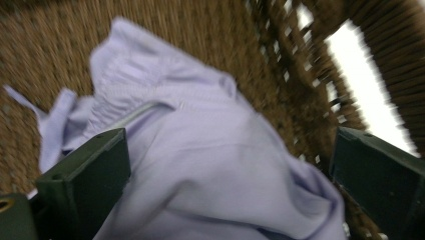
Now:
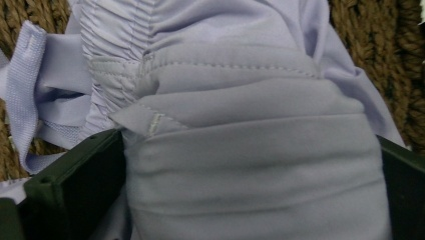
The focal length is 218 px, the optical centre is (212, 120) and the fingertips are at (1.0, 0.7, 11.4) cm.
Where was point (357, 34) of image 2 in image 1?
[257, 95]
